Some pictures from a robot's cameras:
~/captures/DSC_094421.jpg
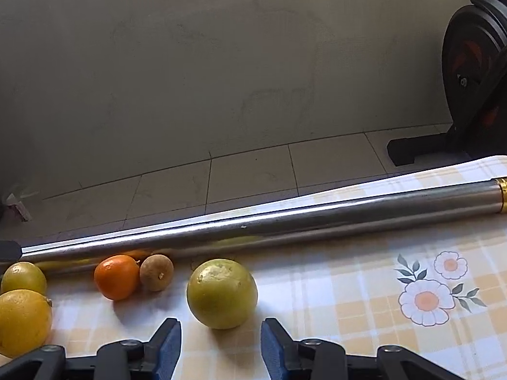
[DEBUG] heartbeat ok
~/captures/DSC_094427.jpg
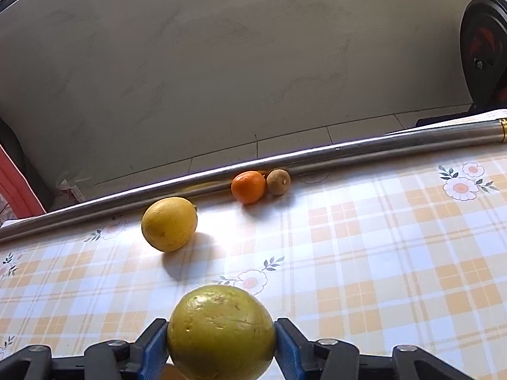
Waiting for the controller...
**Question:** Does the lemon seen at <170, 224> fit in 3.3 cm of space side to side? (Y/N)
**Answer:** N

